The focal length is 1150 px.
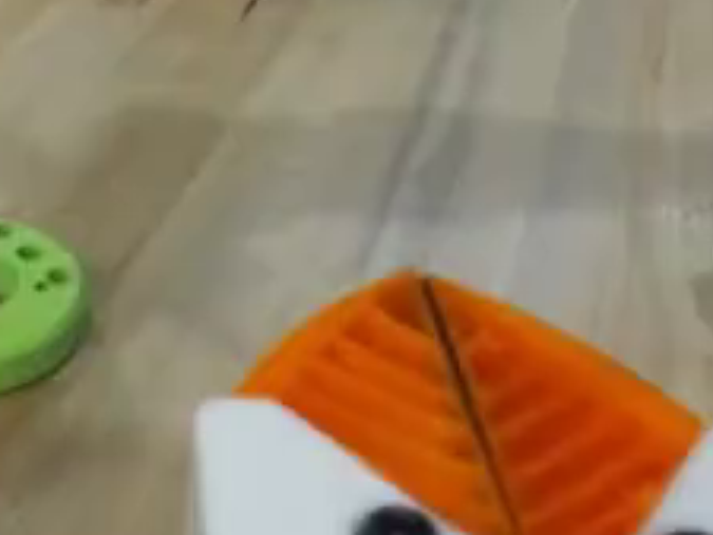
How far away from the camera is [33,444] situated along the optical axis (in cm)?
38.2

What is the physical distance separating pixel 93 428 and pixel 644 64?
41.6 centimetres

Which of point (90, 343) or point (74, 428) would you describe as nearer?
point (74, 428)

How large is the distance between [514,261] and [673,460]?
1.211ft

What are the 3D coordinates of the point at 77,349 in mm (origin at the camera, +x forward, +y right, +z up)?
(424, -104, -31)

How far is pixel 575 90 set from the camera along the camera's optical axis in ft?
2.12

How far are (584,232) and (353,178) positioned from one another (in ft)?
0.34

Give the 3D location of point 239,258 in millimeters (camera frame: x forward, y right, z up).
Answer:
(484, -49, 4)

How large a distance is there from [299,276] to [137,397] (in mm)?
99

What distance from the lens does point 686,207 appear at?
0.56 metres

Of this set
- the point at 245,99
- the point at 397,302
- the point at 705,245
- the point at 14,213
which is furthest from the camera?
the point at 245,99

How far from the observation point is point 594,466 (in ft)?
0.47

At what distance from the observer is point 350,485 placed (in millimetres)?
127

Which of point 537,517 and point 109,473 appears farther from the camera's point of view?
point 109,473

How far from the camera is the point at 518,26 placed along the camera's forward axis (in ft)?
2.30

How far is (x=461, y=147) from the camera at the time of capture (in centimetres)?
58.0

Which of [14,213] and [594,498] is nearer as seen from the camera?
[594,498]

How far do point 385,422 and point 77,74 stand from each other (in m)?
0.49

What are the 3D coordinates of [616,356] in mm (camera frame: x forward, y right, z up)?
(465, 96, -34)

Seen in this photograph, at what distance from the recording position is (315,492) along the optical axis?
126mm

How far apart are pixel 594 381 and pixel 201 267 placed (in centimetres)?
33.5

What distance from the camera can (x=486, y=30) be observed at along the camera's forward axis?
2.273 feet

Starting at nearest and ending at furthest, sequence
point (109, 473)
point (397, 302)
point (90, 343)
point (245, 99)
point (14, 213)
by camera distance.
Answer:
point (397, 302) → point (109, 473) → point (90, 343) → point (14, 213) → point (245, 99)
